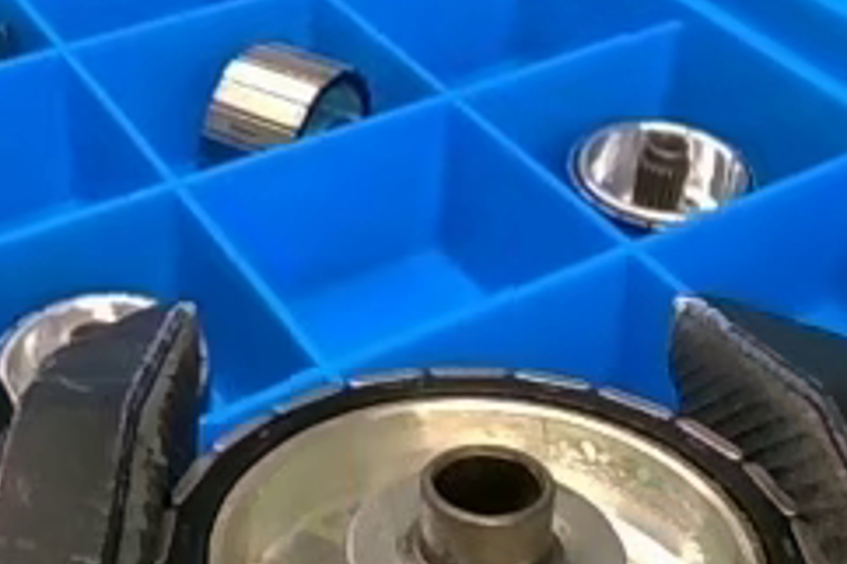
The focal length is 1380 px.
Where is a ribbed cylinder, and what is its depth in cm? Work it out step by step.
Position in the image: (281, 99)
Endpoints: (207, 110), (353, 74)
Apparent size = √((353 − 207)² + (110 − 74)²) = 150 px
Real size ≈ 2.7 cm
Distance from the camera = focal length × real size ÷ apparent size = 1380 × 2.7 ÷ 150 = 24.8 cm
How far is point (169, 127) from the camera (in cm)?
26.4
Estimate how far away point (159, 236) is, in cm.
22.3
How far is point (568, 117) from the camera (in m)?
0.258
